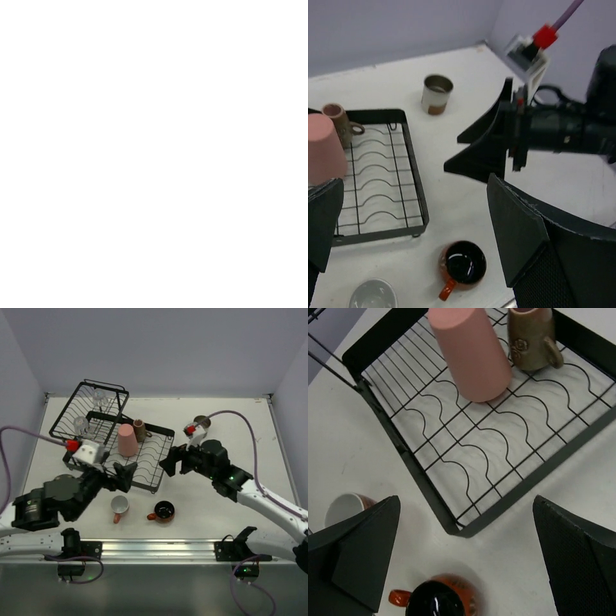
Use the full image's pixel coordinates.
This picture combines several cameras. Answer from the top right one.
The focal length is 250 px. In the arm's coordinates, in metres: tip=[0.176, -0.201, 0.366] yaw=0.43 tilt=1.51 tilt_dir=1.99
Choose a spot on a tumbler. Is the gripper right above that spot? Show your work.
Tumbler: pixel (320, 149)
Where the gripper would land: (391, 288)
Error right in the picture ≈ -0.133 m
Error up in the picture ≈ 0.190 m
Picture right, in the arm's axes = (cos(yaw), sin(yaw)) = (cos(0.43), sin(0.43)) = (0.909, 0.417)
Picture up, in the arm's axes = (-sin(yaw), cos(yaw)) = (-0.417, 0.909)
Move = error right × picture right + error up × picture up = -0.133 × (0.909, 0.417) + 0.190 × (-0.417, 0.909) = (-0.200, 0.117) m
Goal = tip + move = (0.176, -0.201) + (-0.200, 0.117) = (-0.024, -0.084) m
Length of the move = √((-0.200)² + 0.117²) = 0.232 m
Lined up (within 0.02 m)? 0.232 ≥ 0.02, so no
